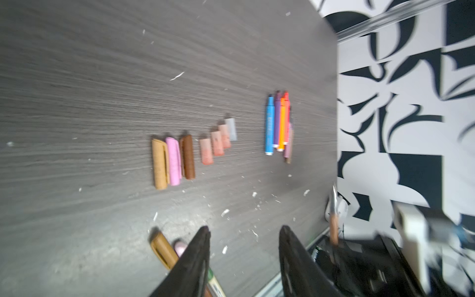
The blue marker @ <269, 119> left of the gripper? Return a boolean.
False
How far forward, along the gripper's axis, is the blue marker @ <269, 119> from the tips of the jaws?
27.5 cm
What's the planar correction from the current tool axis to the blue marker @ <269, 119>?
Right: 6.0 cm, then down: 3.1 cm
